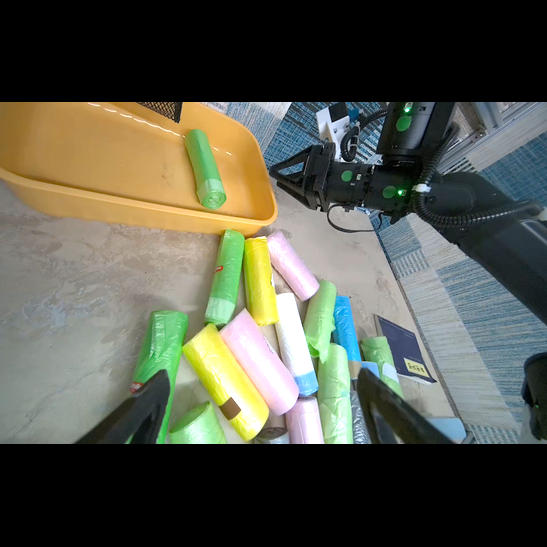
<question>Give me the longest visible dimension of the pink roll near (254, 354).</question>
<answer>13.2cm</answer>
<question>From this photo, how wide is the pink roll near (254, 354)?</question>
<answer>4.6cm</answer>
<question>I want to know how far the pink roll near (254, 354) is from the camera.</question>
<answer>24.8cm</answer>
